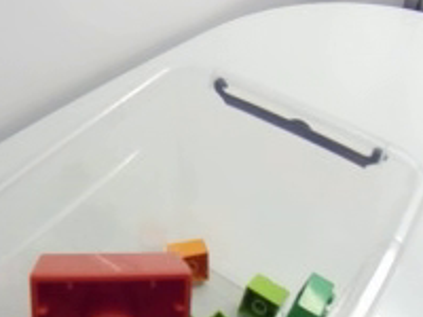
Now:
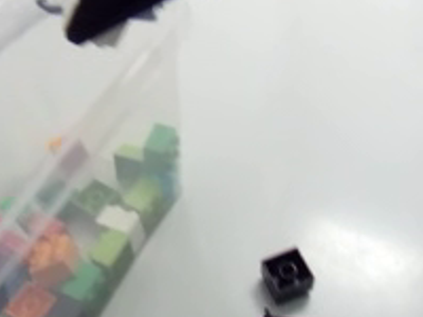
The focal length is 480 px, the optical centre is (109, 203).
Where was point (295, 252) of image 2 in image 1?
out of view
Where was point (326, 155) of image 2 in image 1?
out of view
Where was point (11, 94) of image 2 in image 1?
[148, 186]
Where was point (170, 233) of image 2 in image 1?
out of view
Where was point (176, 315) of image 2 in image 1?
out of view
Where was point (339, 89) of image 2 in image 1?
out of view
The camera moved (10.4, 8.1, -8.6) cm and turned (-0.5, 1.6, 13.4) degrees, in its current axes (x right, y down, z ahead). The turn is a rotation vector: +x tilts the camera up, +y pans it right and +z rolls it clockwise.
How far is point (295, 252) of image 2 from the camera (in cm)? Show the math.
In image 1: out of view, so can't triangulate
Depth by eye ~ 34.5 cm
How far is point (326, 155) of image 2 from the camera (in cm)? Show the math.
In image 1: out of view, so can't triangulate
Depth by eye ~ 42.4 cm
